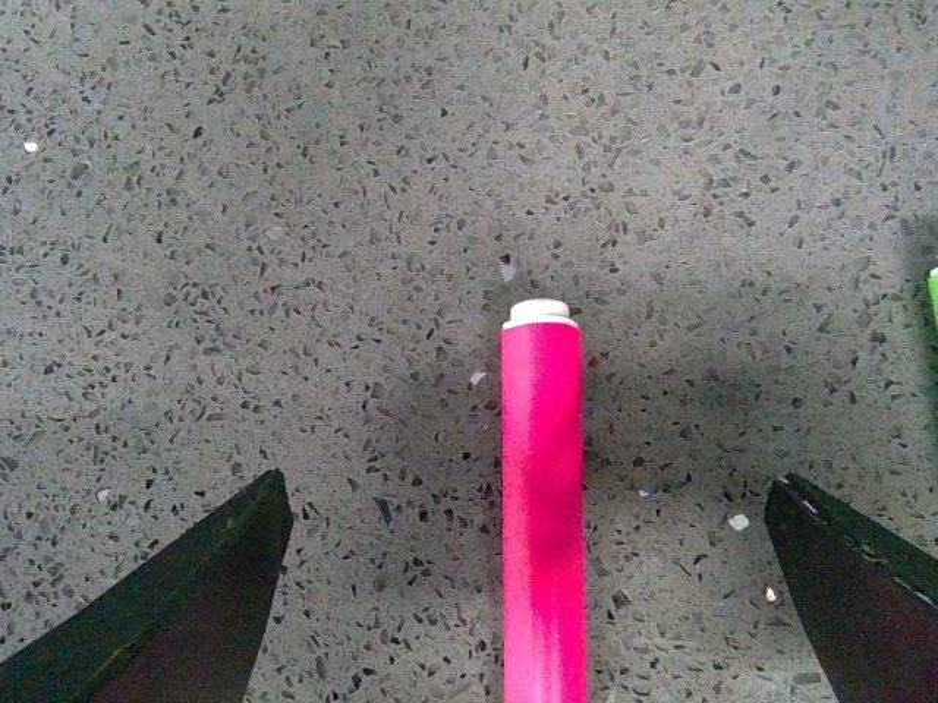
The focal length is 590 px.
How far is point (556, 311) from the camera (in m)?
0.111
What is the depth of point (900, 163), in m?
0.120
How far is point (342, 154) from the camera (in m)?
0.132
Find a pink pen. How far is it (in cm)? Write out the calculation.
Position in the image: (543, 372)
Endpoints: (503, 501), (582, 500)
Size in the image = √((582 - 503)² + (501 - 500)²) = 79 px
Real size ≈ 1.4 cm
Distance = focal length × real size / size in the image = 590 × 1.4 / 79 = 10.5 cm
